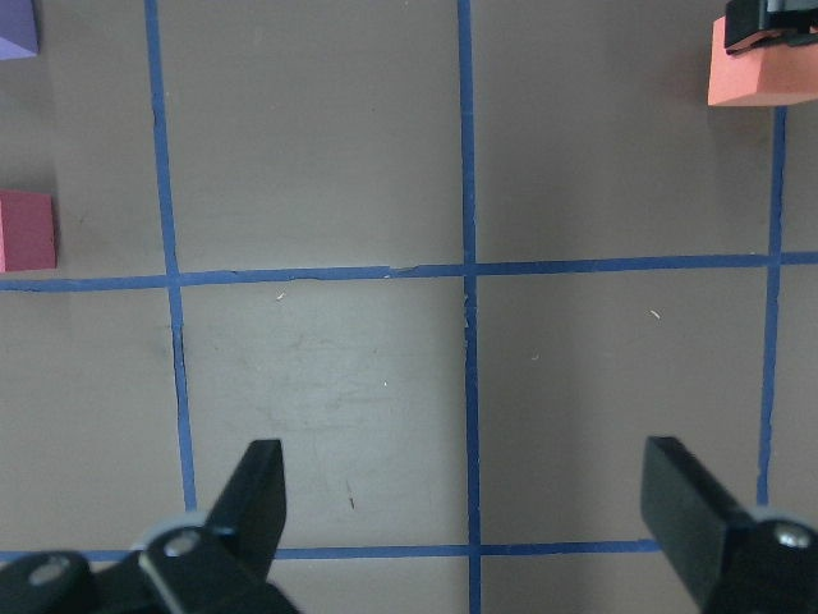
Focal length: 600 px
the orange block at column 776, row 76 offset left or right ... 219 millimeters right
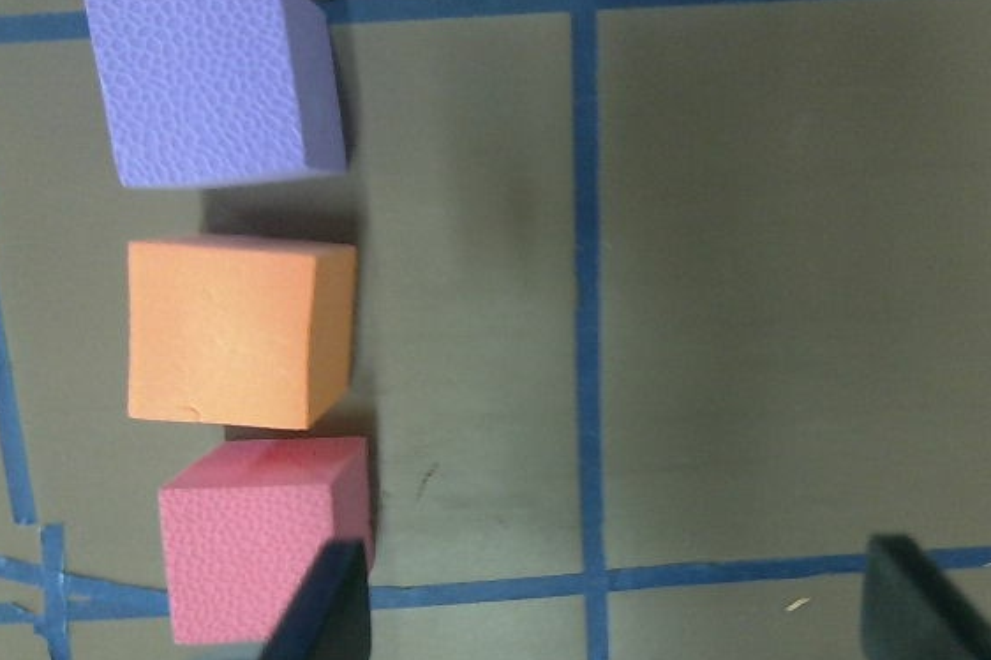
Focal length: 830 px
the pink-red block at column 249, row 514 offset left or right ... 122 millimeters left
